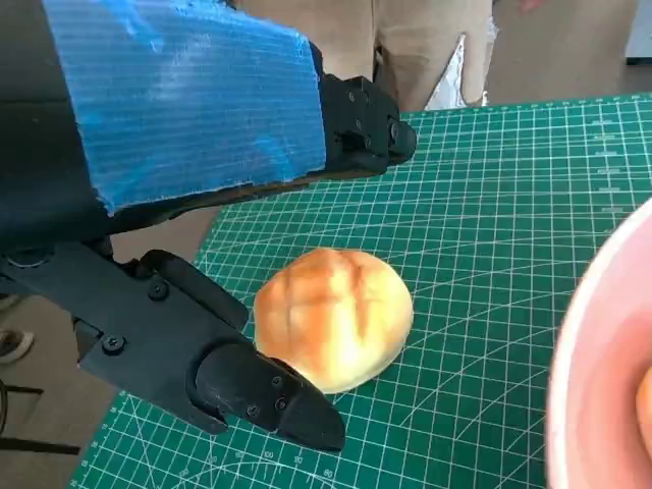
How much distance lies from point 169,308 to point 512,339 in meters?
0.162

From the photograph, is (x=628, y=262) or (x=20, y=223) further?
(x=628, y=262)

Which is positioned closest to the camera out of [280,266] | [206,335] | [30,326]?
[206,335]

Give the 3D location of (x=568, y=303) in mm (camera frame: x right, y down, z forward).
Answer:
(116, 27, 188)

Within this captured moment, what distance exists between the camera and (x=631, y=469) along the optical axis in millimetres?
116

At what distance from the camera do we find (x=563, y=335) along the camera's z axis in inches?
3.48

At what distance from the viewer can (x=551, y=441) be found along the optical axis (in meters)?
0.081

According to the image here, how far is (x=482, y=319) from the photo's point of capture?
19.7 centimetres

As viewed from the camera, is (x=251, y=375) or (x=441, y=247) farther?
(x=441, y=247)

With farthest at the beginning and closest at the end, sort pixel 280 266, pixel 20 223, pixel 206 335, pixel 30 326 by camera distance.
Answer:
pixel 30 326 → pixel 280 266 → pixel 206 335 → pixel 20 223

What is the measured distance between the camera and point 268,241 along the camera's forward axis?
27.7 centimetres

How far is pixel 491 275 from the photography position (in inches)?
8.24

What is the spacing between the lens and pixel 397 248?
0.788 feet

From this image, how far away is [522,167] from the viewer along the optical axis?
24.6 cm

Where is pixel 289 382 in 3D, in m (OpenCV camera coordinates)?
(-0.008, 0.032, 0.095)

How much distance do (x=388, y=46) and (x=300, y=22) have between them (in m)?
0.114

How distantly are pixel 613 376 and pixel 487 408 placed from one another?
63 millimetres

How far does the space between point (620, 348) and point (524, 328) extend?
0.219ft

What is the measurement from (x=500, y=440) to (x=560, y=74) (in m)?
1.348

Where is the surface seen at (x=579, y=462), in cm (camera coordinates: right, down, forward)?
(6.0, 5.0, 9.3)

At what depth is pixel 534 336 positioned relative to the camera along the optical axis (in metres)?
0.184

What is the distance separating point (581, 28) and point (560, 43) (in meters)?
0.093
